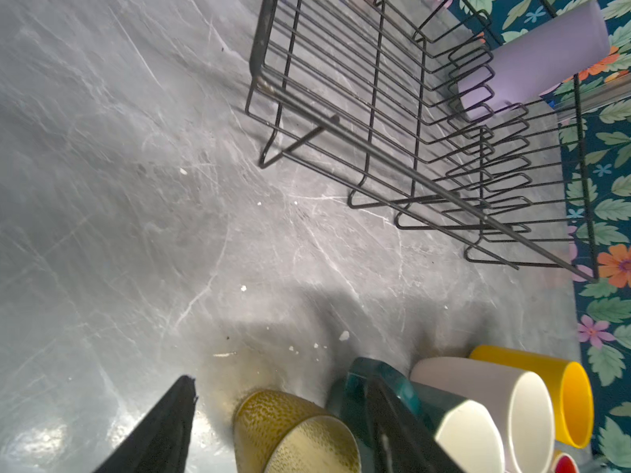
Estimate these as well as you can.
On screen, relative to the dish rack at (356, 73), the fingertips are lower.
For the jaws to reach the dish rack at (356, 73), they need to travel 9.4 centimeters to the right, 11.3 centimeters up and 30.4 centimeters forward.
